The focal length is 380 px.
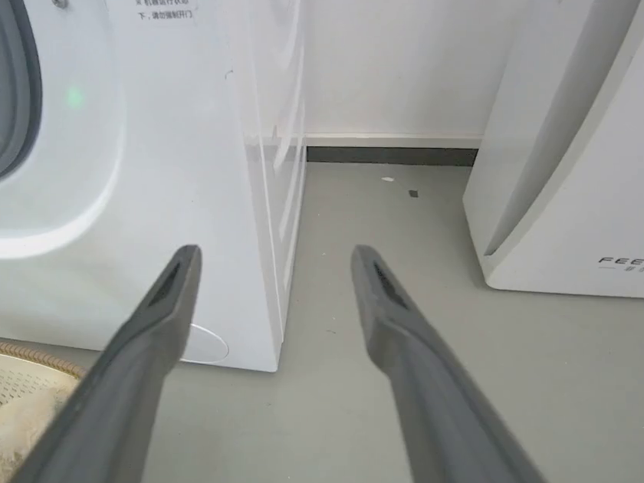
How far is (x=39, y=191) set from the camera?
12.02 inches

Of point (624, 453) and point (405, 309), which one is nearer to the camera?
point (405, 309)

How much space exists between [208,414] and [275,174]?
0.33m

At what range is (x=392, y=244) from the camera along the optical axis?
0.69 meters

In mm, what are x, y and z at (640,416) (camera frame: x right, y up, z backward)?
(386, -214, -502)

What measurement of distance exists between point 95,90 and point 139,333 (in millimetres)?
232

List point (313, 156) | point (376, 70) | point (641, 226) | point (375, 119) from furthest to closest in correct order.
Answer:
point (313, 156), point (375, 119), point (376, 70), point (641, 226)

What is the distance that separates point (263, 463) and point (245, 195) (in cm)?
34.7

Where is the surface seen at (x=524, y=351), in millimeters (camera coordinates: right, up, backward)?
(276, -151, -560)

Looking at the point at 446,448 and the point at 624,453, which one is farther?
the point at 624,453

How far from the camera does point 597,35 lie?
1.222 feet

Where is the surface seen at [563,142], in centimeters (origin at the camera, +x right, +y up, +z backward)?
(26.9, 11.3, -45.8)

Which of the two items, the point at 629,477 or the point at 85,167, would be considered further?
the point at 629,477

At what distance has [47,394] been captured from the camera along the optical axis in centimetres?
32.2

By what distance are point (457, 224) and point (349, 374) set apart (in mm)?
359

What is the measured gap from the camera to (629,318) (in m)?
0.59

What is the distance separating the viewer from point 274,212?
376 millimetres

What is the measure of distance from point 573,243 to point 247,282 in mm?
423

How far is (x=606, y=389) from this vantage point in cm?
52.6

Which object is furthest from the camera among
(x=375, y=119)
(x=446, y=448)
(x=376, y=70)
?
(x=375, y=119)

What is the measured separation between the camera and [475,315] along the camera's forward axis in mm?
597

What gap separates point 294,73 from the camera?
523 millimetres

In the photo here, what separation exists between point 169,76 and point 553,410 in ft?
1.86
